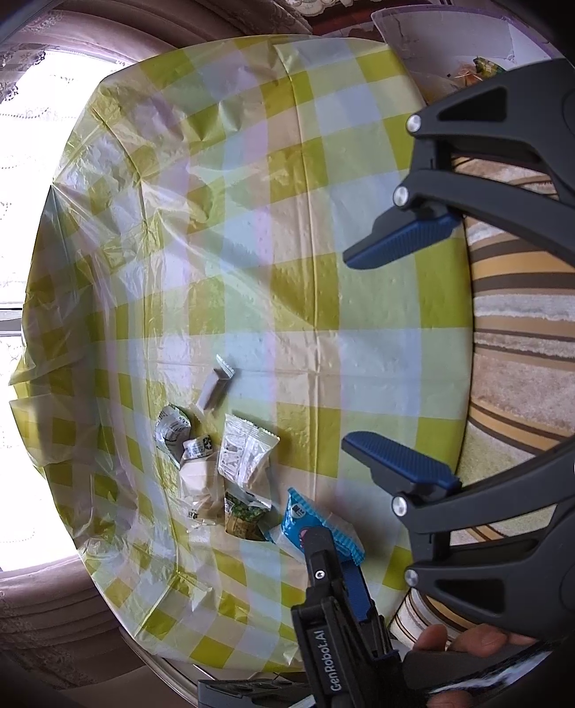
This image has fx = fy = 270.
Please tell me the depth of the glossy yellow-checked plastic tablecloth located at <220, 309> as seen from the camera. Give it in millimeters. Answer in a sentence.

It's 248mm away.

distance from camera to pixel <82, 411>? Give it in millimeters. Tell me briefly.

About 438mm.

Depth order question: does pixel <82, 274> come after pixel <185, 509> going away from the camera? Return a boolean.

True

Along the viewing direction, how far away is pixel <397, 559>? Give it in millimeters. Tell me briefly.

Close to 156mm.

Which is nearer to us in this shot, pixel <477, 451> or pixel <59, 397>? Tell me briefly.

Closer: pixel <477, 451>

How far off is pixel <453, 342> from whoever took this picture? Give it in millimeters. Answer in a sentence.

The camera is 139mm from pixel <453, 342>.

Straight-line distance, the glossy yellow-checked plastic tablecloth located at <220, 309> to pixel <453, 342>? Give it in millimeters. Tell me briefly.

Looks like 195mm.

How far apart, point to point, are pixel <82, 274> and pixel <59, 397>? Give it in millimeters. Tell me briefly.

Roughly 244mm.

